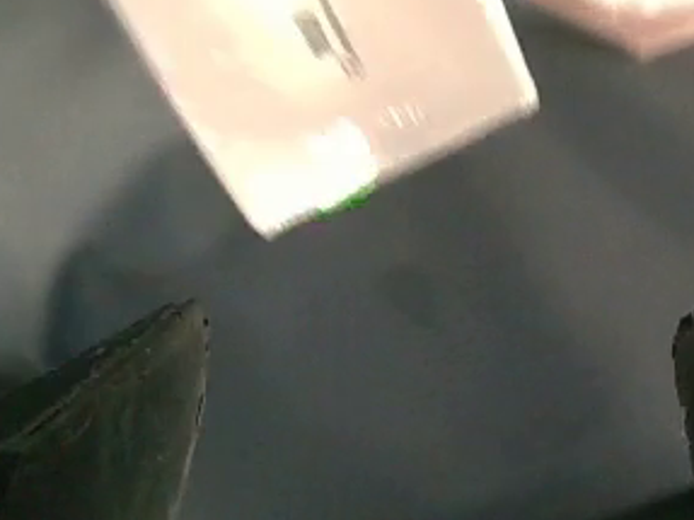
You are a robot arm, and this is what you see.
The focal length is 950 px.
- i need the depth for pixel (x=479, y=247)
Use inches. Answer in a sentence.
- The range from the camera to pixel (x=479, y=247) is 8 inches.
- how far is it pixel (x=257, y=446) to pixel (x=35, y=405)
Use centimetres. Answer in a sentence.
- The distance separating pixel (x=257, y=446) and pixel (x=35, y=405) is roughly 9 centimetres.
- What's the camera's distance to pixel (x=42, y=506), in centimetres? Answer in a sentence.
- The depth of pixel (x=42, y=506) is 9 centimetres.
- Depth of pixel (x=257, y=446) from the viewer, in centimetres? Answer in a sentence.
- In camera coordinates, pixel (x=257, y=446) has a depth of 19 centimetres.
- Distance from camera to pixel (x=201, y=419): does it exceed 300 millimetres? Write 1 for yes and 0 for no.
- 0
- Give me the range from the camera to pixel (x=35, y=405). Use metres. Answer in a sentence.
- The camera sees pixel (x=35, y=405) at a depth of 0.10 metres.
